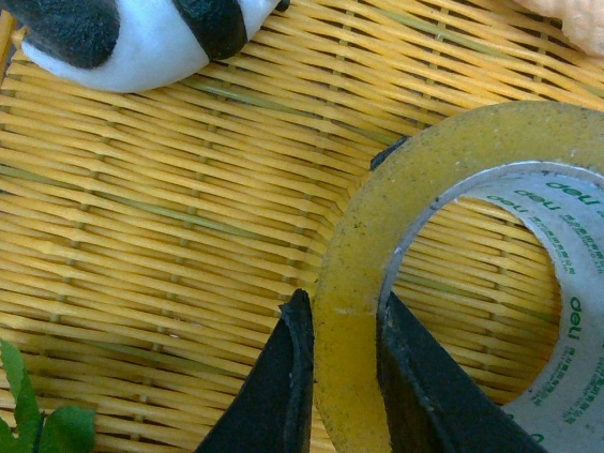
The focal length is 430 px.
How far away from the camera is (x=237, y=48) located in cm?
13.3

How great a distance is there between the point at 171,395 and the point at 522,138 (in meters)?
0.124

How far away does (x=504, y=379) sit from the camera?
5.72 inches

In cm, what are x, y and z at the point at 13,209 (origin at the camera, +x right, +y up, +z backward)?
(-9.1, 0.5, -13.4)

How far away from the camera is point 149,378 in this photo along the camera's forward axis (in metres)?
0.137

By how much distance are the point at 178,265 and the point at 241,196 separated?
0.030 metres

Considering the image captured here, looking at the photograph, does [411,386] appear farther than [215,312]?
No

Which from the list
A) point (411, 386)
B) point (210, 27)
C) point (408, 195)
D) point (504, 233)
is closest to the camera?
point (411, 386)

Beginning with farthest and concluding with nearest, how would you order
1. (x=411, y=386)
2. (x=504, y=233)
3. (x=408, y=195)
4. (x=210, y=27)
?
(x=504, y=233) > (x=210, y=27) > (x=408, y=195) > (x=411, y=386)

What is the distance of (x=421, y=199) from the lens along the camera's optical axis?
9.5 centimetres

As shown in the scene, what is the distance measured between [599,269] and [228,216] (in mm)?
117

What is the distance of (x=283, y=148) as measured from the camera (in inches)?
5.69

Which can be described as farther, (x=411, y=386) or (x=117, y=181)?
(x=117, y=181)

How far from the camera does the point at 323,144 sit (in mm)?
145

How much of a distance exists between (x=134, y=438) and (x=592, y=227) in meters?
0.152

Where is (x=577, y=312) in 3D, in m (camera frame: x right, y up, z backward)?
(0.092, -0.029, -0.141)

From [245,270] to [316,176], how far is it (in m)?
0.039

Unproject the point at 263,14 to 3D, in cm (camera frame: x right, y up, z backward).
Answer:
(-1.2, 6.5, -13.0)

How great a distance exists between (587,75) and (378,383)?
0.143 metres

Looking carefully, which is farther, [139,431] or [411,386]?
[139,431]

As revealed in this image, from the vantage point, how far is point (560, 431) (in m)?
0.123

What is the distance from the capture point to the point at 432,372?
7.2 centimetres

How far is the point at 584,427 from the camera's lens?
0.393 ft
